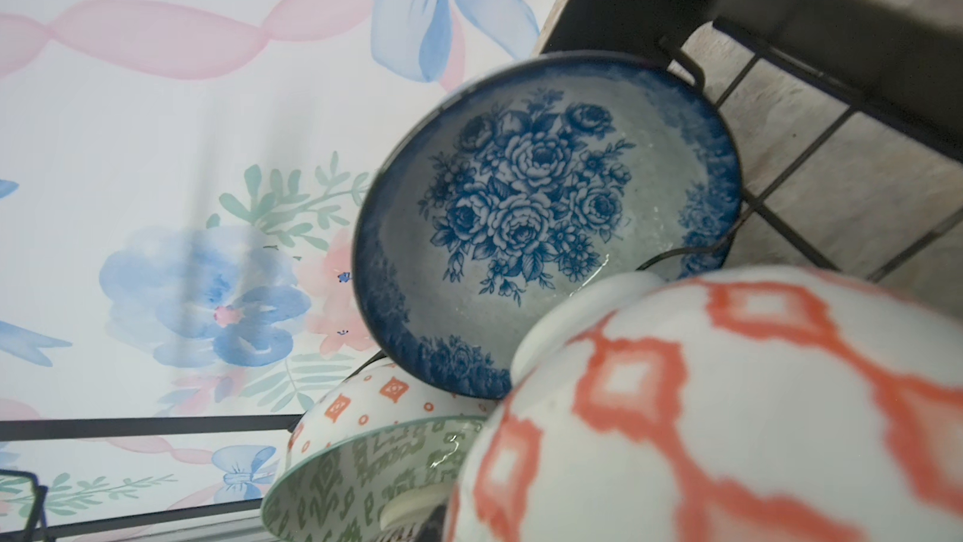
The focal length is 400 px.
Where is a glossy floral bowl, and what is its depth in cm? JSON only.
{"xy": [571, 170], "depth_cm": 14.6}
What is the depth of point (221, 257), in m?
0.307
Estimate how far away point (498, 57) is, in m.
0.281
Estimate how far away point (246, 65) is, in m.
0.237
